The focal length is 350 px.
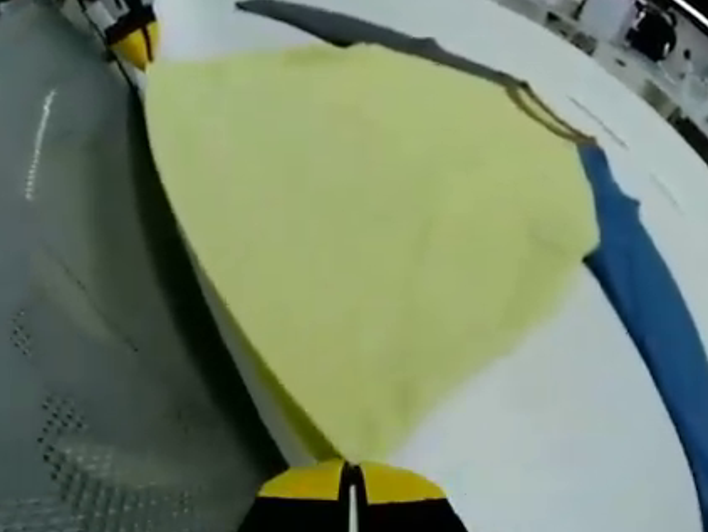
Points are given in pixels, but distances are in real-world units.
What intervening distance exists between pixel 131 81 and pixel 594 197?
0.49m

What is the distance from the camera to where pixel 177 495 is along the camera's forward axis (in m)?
0.11

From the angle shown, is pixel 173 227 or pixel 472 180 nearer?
pixel 173 227

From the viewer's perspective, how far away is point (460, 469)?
13.8 cm

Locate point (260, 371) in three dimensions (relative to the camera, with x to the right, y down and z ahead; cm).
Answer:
(-4.3, 4.7, 15.3)

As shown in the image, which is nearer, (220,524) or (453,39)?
(220,524)

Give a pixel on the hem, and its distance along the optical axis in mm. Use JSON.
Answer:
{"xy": [269, 370], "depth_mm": 151}

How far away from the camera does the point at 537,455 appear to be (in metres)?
0.14

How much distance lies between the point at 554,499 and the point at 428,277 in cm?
13.9

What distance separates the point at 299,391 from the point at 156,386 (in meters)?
0.07

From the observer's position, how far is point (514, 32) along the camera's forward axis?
0.66 metres

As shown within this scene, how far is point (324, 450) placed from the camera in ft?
0.44

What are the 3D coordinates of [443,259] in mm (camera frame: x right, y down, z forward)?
(51, -4, 200)

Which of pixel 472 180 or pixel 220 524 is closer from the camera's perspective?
pixel 220 524

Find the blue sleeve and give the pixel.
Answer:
[661,339]

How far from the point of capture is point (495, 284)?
0.20 meters

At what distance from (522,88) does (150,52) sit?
0.44 m

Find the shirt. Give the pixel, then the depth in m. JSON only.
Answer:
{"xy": [359, 203], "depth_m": 0.216}

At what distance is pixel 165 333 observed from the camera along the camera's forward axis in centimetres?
15.7

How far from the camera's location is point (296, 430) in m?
0.14
